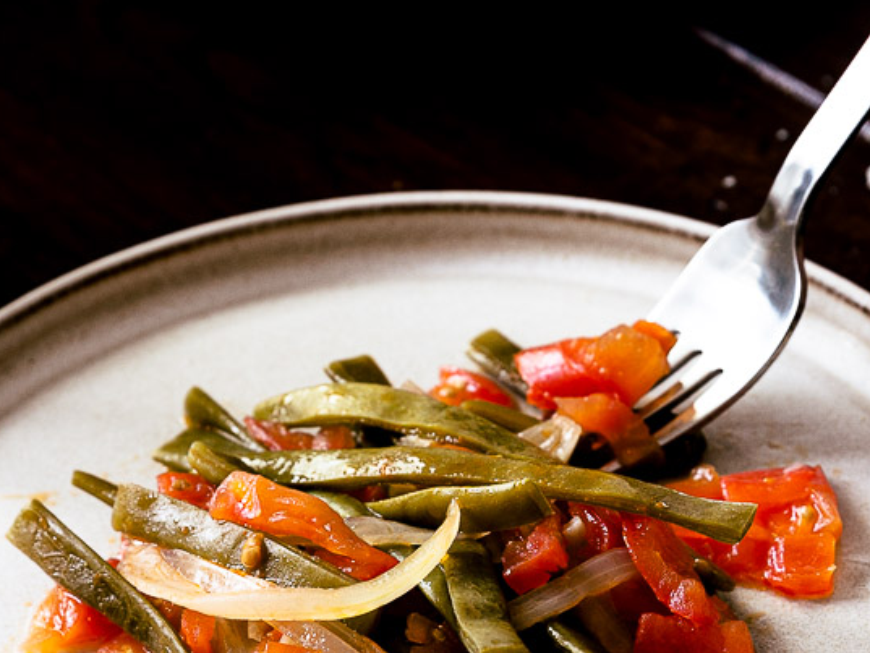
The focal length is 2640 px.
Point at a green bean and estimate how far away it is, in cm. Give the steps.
Pixel: (490, 475)
Opposite edges: (190, 448), (754, 511)
Apparent span = √((754 − 190)² + (511 − 448)²) = 568 px
True span ≈ 12.1 cm
Depth = focal length × true span ÷ apparent span = 2640 × 12.1 ÷ 568 = 56.2 cm
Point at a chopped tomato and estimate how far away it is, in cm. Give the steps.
Pixel: (295, 520)
Opposite edges: (221, 485), (392, 566)
Apparent span = √((392 − 221)² + (566 − 485)²) = 189 px
True span ≈ 4.1 cm
Depth = focal length × true span ÷ apparent span = 2640 × 4.1 ÷ 189 = 57.3 cm
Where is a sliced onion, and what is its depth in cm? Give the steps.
Pixel: (271, 597)
Opposite edges: (133, 585), (441, 561)
Apparent span = √((441 − 133)² + (585 − 561)²) = 309 px
True span ≈ 6.3 cm
Depth = focal length × true span ÷ apparent span = 2640 × 6.3 ÷ 309 = 53.8 cm
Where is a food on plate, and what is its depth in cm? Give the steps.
Pixel: (423, 587)
Opposite edges: (28, 640), (836, 533)
Apparent span = √((836 − 28)² + (640 − 533)²) = 815 px
True span ≈ 17.1 cm
Depth = focal length × true span ÷ apparent span = 2640 × 17.1 ÷ 815 = 55.4 cm
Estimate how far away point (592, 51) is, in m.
0.748
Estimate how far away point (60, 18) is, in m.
0.775
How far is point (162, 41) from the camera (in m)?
0.767
